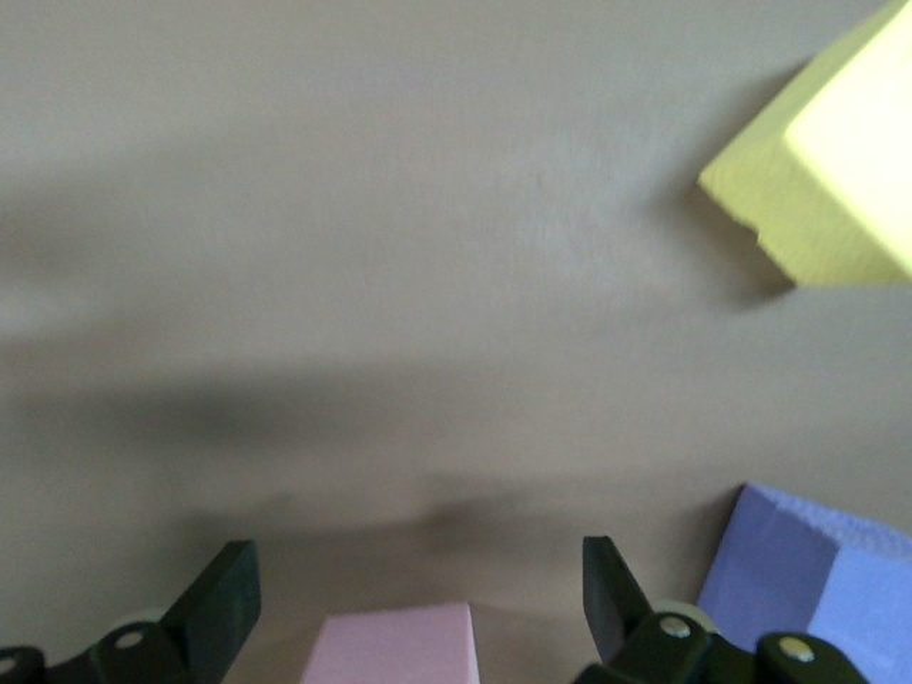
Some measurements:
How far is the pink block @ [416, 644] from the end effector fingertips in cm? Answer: 6.4 centimeters in a straight line.
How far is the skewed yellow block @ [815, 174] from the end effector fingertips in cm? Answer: 15.5 centimeters in a straight line.
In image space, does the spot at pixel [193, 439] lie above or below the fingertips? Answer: In the 2D image, the spot at pixel [193, 439] is above the fingertips.
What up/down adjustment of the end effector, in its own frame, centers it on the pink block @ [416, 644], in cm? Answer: You'd move 5.5 centimeters down.
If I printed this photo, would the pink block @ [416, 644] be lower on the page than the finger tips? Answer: Yes.
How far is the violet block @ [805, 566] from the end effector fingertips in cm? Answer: 11.9 centimeters in a straight line.
